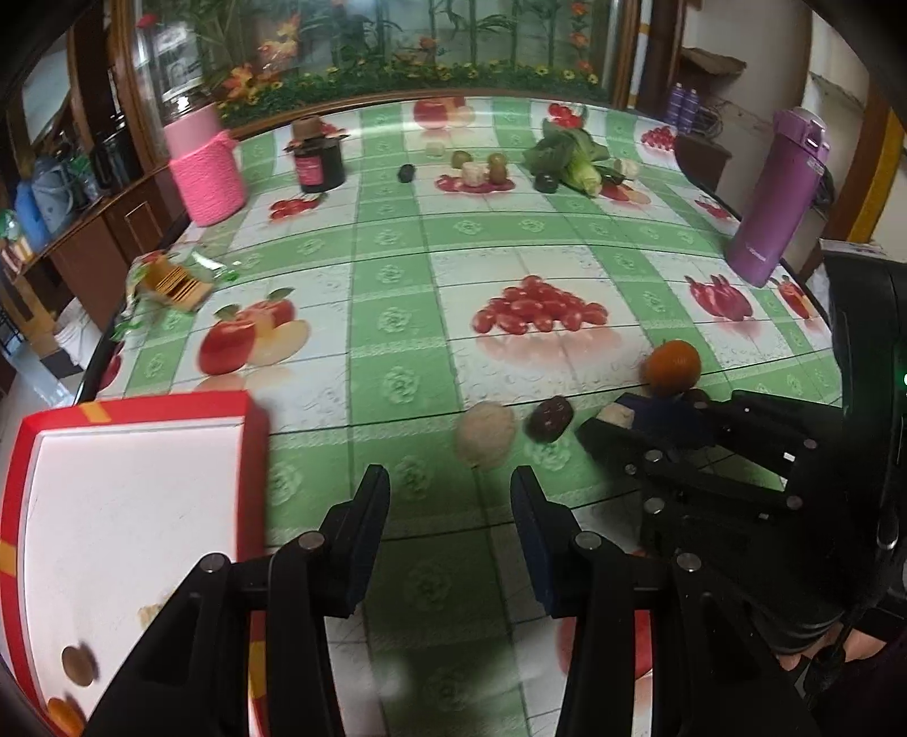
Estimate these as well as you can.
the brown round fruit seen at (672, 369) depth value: 7 in
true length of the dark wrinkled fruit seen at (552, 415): 1 in
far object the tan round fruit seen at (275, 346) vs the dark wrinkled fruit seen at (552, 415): The tan round fruit
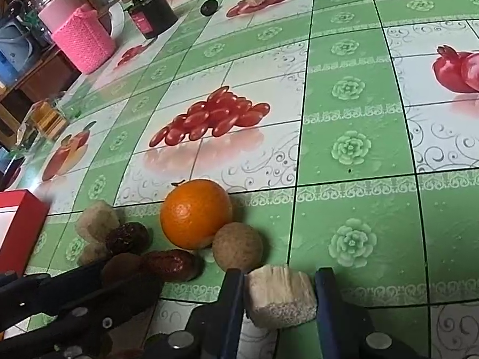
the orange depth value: 5 in
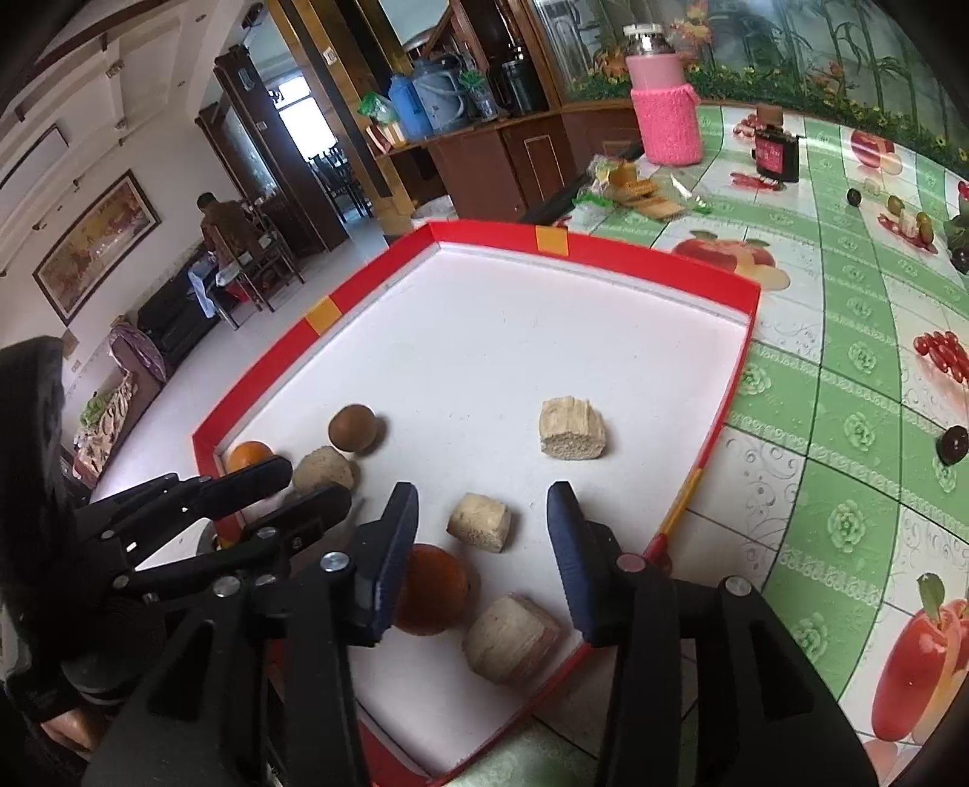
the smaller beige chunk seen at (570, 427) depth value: 5 in
